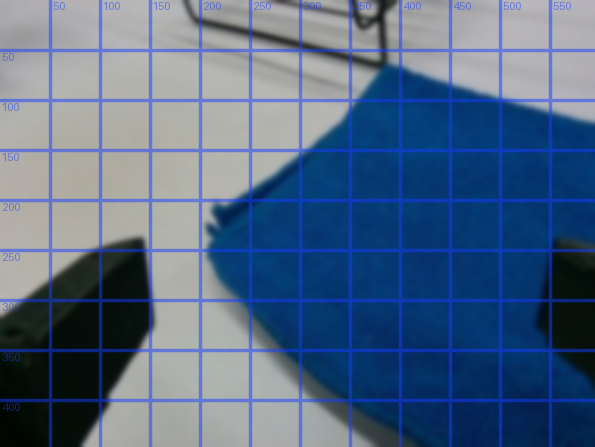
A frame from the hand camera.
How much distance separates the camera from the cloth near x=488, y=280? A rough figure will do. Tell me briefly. Somewhere near 150 mm.
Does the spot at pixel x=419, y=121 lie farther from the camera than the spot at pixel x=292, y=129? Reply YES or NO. NO.
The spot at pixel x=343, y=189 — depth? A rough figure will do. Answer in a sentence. The depth is 186 mm.
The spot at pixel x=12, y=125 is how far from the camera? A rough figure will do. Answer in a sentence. It's about 312 mm away.
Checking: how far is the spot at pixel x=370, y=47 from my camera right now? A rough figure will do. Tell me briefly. About 273 mm.
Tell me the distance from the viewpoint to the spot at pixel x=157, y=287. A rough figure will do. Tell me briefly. About 188 mm from the camera.
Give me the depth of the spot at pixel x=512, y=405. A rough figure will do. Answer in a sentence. It's 123 mm away.
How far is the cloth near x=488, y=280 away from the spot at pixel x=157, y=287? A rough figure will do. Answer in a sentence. They're about 142 mm apart.
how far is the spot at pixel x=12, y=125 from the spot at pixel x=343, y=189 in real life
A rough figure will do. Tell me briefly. Just about 278 mm.
